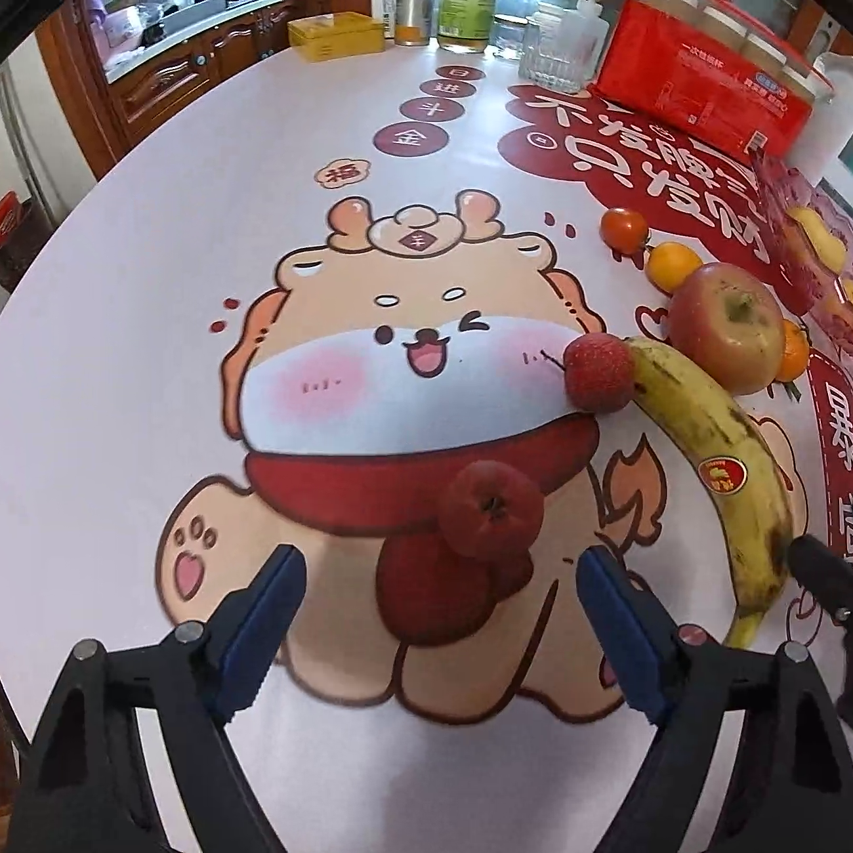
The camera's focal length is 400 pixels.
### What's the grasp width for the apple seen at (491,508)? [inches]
1.3 in.

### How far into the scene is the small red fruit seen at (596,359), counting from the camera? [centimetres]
14.2 cm.

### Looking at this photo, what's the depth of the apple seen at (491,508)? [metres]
0.122 m.

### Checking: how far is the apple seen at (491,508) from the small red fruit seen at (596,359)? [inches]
2.8 in.

